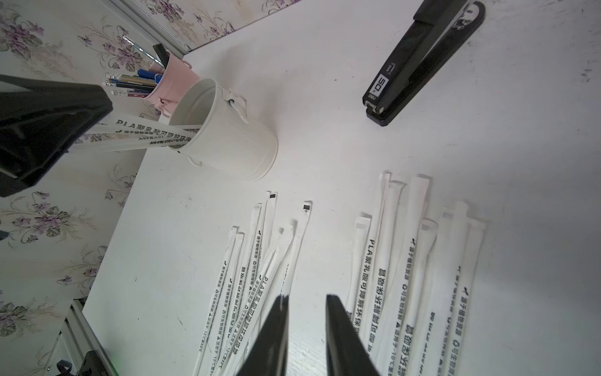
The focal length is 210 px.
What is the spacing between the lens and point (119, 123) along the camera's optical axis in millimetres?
194

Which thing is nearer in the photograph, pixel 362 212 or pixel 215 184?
pixel 362 212

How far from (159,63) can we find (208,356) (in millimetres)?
465

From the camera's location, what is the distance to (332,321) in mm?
81

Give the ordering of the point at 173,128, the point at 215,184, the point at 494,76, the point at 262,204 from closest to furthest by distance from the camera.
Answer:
the point at 494,76, the point at 173,128, the point at 262,204, the point at 215,184

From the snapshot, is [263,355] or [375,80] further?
[375,80]

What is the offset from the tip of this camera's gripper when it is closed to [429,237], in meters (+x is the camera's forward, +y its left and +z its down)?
(0.096, -0.115, -0.008)

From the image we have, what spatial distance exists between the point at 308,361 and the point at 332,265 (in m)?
0.091

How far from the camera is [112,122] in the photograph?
0.618 feet

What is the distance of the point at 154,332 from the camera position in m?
0.351

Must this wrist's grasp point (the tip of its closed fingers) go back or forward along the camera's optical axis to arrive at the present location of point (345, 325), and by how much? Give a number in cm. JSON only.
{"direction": "back", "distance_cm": 2.0}

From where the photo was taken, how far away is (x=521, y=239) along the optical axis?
16.1cm

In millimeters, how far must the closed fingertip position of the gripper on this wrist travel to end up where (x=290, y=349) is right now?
175

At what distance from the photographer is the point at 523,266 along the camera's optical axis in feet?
0.514

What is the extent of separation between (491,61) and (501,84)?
0.028 m

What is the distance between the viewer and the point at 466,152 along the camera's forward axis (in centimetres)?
19.6

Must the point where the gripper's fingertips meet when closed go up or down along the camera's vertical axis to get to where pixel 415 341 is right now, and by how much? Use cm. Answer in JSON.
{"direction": "down", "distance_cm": 6.9}

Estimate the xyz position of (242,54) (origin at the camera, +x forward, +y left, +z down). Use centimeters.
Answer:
(47.1, 13.5, -27.5)

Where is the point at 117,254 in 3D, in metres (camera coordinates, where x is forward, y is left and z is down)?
(0.499, 0.439, 0.151)

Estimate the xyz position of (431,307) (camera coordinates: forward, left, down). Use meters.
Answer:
(0.176, -0.107, 0.094)

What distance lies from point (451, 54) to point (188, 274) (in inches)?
18.00

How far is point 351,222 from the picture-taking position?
0.772ft

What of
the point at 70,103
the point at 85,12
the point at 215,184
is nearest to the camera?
the point at 70,103

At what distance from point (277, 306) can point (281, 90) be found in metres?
0.343

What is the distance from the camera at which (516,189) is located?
0.171m

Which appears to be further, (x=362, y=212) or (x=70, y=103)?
(x=362, y=212)

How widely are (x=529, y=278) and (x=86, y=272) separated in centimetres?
87.7
